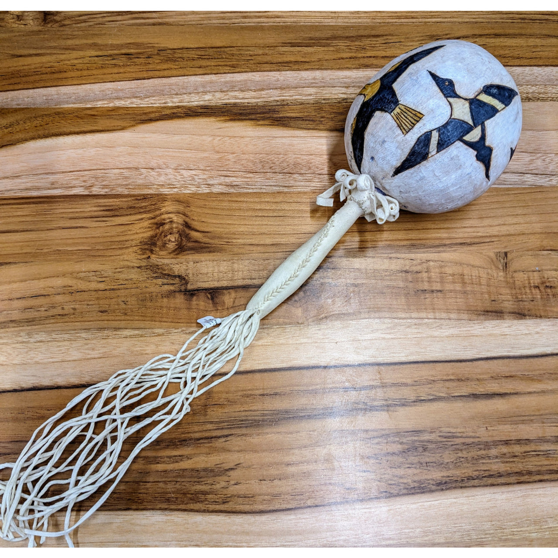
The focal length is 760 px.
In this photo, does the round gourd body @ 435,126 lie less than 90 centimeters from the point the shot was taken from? Yes.
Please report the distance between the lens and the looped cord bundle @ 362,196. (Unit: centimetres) It's roughly 55.3 centimeters from the lens.
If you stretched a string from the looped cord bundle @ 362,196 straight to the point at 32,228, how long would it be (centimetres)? Around 25.7 centimeters, point to point.
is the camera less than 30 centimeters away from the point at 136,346 No.
